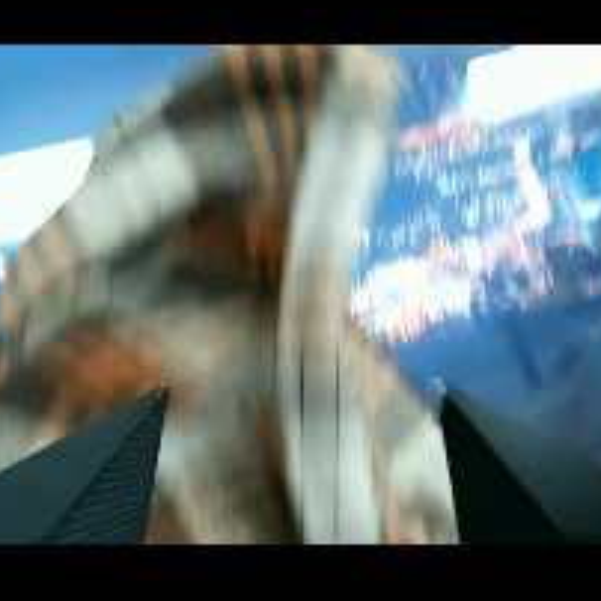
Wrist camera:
pixel x=498, y=287 observed depth: 50cm
sensor-to-pixel x=528, y=135 distance: 53cm
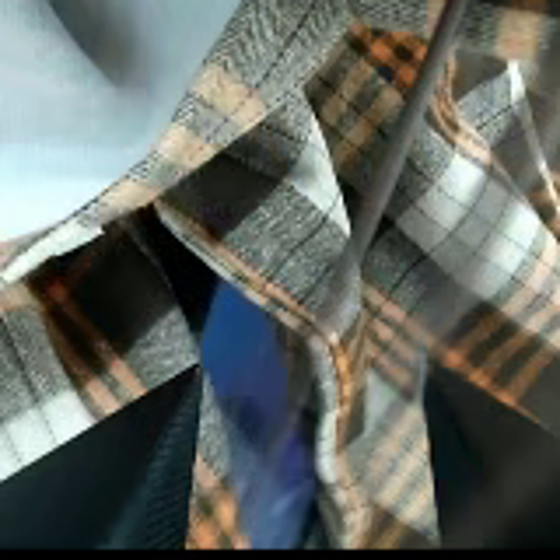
pixel x=306, y=145 observed depth: 28cm
sensor-to-pixel x=390, y=313 distance: 36cm
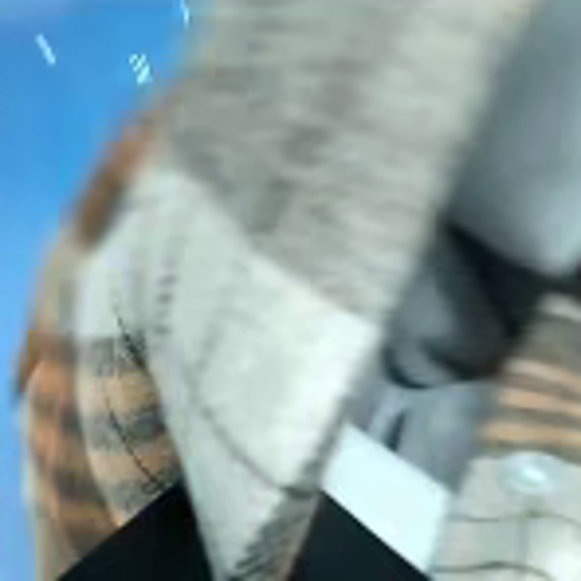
pixel x=1, y=504 observed depth: 43cm
sensor-to-pixel x=37, y=52 distance: 43cm
